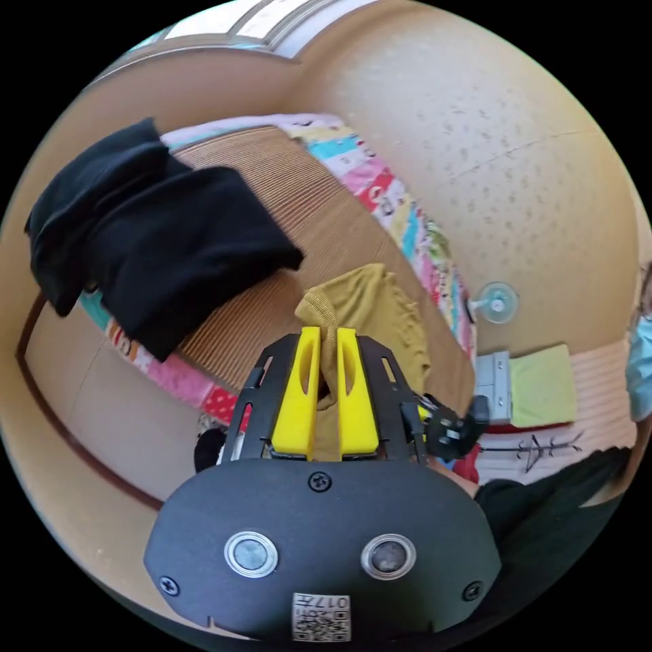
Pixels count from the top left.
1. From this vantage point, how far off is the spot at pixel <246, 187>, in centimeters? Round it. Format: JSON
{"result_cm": 29}
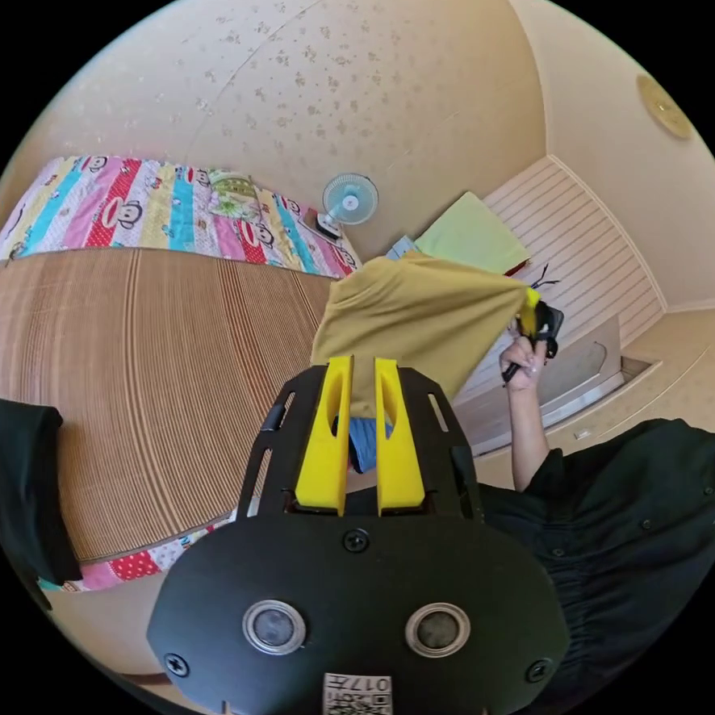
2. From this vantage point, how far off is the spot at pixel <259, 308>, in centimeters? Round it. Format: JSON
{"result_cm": 68}
